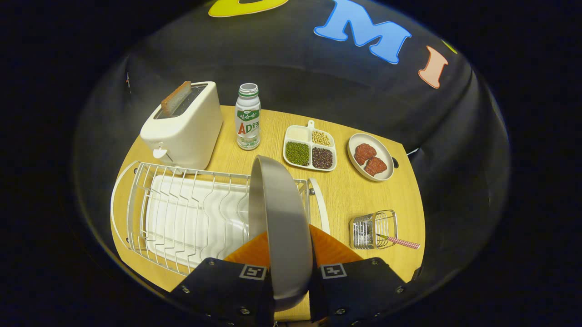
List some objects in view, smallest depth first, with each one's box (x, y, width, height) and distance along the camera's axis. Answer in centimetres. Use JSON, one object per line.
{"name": "white toaster", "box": [140, 81, 83, 89], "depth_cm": 20.6}
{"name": "white bottle", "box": [235, 83, 26, 67], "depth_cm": 25.3}
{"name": "white divided plate", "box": [283, 120, 54, 51], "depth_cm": 44.8}
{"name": "red meat piece", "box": [364, 157, 23, 19], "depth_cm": 45.6}
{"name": "red meat piece", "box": [354, 143, 23, 22], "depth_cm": 47.8}
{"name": "white divided plate", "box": [347, 133, 47, 48], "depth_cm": 50.9}

